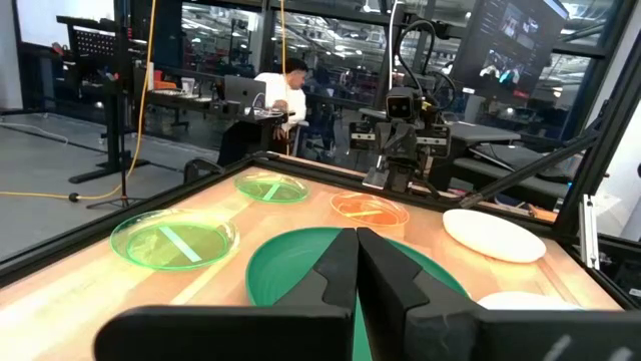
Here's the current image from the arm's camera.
### How distant is the spot at pixel (x=455, y=197) from the spot at pixel (x=577, y=31) (metres)? Round it.
3.3 m

### How far is the spot at pixel (x=455, y=197) from where the picture was taken (metres)? Round it.
0.8 m

### What is the distance between the camera and the spot at pixel (x=329, y=129) (metres)? Round it.
3.6 m

### If you measured from the camera, would the spot at pixel (x=115, y=37) or the spot at pixel (x=572, y=140) be closer?
the spot at pixel (x=572, y=140)

### What distance separates the spot at pixel (x=577, y=31) from the camera (metres)? Round it.
3.0 m

### Depth to the spot at pixel (x=335, y=92), please. (in metres) Round it.
3.5 m

### Say how far the spot at pixel (x=303, y=326) is from the spot at pixel (x=572, y=140). (in metres) Round it.
0.8 m

### Is it more than 0.05 m from the camera to the spot at pixel (x=303, y=326)? (yes/no)
no

